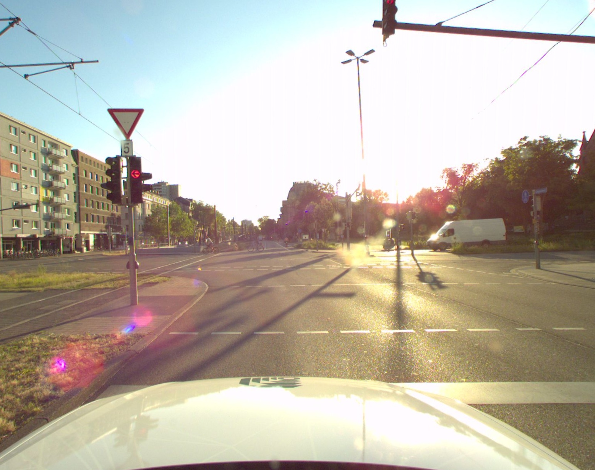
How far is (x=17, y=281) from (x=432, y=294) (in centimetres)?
1430

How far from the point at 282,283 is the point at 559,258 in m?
18.4

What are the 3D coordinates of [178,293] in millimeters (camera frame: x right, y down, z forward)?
(-3400, 1636, 10168)

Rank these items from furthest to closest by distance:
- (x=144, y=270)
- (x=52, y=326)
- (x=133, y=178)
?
(x=144, y=270), (x=133, y=178), (x=52, y=326)

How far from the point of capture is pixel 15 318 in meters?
7.41

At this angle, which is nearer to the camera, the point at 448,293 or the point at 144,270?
the point at 448,293

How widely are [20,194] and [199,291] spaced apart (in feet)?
195

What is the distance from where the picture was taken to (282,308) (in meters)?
7.97

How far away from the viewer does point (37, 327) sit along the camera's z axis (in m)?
6.35

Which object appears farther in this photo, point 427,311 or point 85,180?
point 85,180

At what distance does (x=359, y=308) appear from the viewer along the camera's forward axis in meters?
7.91

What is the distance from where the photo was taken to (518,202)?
5780 cm

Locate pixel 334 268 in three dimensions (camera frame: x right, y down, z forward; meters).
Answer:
(1.67, 1.59, 18.07)

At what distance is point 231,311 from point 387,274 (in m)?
8.53

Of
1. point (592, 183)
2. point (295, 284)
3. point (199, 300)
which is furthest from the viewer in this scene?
point (592, 183)

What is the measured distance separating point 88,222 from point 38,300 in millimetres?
74402

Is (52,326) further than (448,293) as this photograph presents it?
No

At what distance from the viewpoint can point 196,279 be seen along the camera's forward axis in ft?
46.0

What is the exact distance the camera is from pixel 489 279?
1361cm

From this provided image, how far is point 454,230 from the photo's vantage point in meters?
36.2

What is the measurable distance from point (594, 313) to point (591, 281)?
5967mm

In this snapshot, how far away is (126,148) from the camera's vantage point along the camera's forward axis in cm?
846

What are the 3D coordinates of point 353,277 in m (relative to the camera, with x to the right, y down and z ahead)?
(1.98, 1.55, 13.85)
